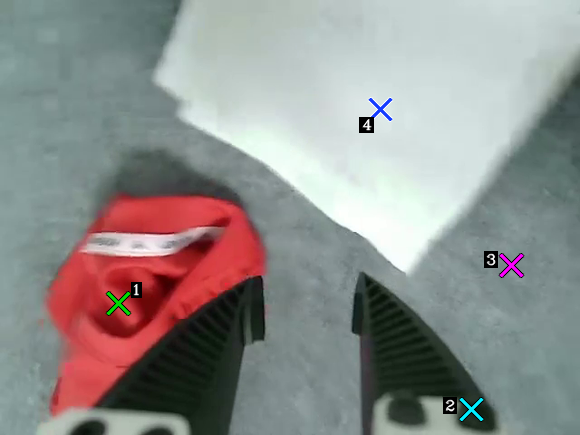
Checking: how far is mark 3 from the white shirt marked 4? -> My estimate is 10.3 centimetres.
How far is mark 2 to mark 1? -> Just about 16.5 centimetres.
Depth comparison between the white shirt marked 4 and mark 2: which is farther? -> I think the white shirt marked 4.
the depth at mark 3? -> Roughly 20.8 centimetres.
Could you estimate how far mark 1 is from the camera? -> About 19.4 centimetres from the camera.
